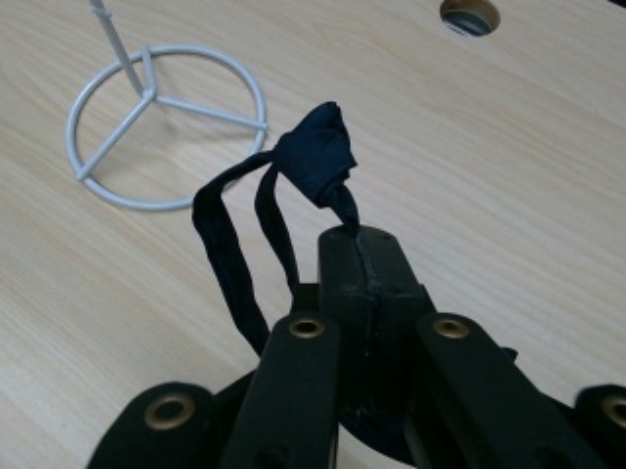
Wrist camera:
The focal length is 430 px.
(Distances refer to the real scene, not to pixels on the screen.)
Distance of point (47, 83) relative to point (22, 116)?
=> 0.032 metres
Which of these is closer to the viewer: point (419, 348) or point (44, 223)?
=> point (419, 348)
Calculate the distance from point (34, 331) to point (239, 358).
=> 0.118 metres
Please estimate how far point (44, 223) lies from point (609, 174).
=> 0.375 metres
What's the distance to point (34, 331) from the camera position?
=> 0.241 metres
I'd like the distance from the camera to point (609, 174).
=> 0.289 metres
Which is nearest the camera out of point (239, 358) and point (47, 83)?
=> point (239, 358)
